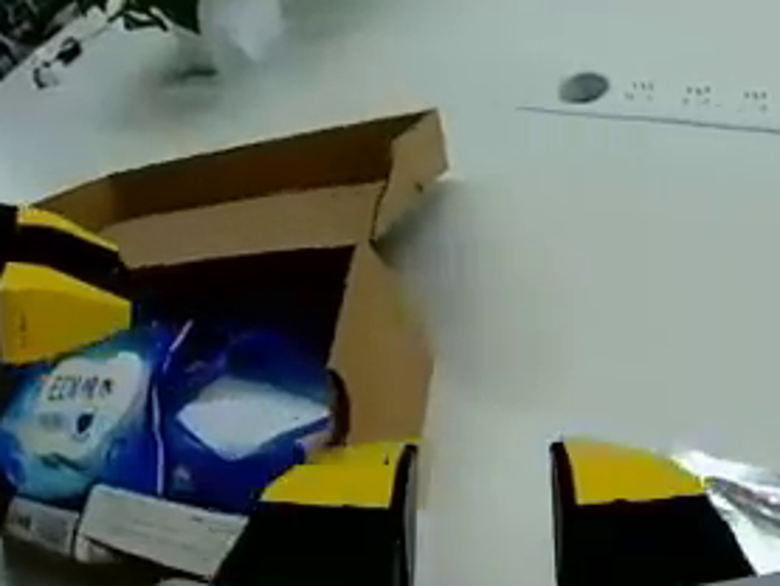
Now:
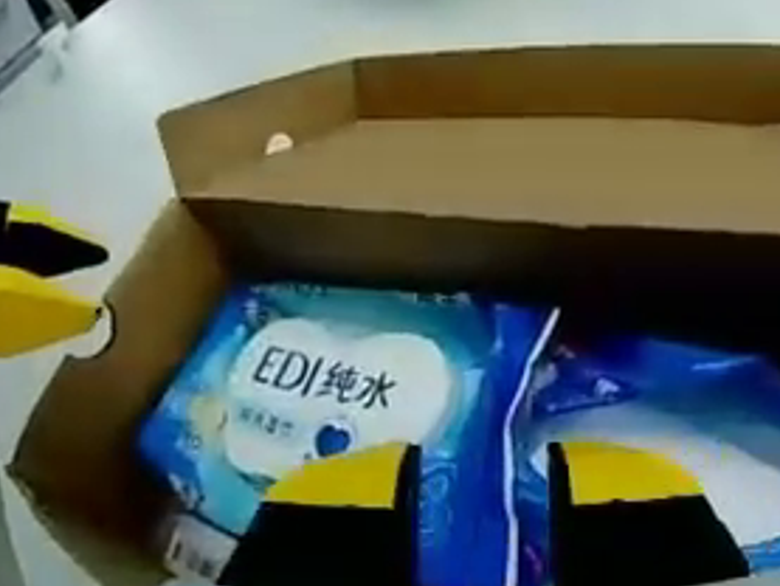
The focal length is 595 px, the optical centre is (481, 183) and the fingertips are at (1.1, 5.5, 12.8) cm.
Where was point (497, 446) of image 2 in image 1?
[150, 406]
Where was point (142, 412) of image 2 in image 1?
out of view
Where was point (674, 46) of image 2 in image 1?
[293, 136]
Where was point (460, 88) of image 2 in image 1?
[173, 187]
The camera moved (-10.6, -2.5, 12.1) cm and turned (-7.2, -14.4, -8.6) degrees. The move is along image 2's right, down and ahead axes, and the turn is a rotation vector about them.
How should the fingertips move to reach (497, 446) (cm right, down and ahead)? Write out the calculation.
Same point in image 1: (150, 406)
Lens distortion: too large to triangulate
Depth ~ 16.1 cm
Right of the camera ~ 0.4 cm
Down from the camera ~ 7.6 cm
Offset = (right, down, depth) - fingertips = (0.4, 7.6, 16.1) - (1.1, 5.5, 12.8) = (-0.7, 2.1, 3.3) cm
Between the fingers? no
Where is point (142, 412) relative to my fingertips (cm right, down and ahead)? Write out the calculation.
Same point in image 1: out of view, so can't triangulate
Depth ~ 21.8 cm
Right of the camera ~ -15.0 cm
Down from the camera ~ 10.1 cm
Offset = (right, down, depth) - fingertips = (-15.0, 10.1, 21.8) - (1.1, 5.5, 12.8) = (-16.1, 4.6, 9.0) cm
Between the fingers? no
